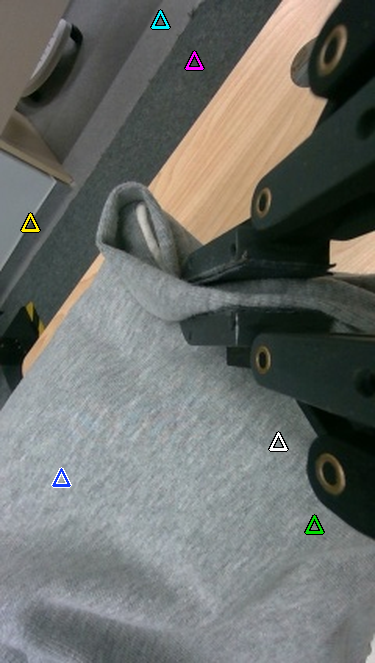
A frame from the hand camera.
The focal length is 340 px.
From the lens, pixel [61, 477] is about 13.1 cm away.
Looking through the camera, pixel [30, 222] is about 150.1 cm away.
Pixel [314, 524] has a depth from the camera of 9.0 cm.
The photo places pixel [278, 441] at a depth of 9.2 cm.
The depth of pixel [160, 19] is 126.8 cm.
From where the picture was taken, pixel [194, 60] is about 116.0 cm away.
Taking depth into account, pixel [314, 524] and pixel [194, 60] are 145.7 cm apart.
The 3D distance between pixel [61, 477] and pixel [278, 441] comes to 8.8 cm.
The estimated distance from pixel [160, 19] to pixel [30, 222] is 94.0 cm.
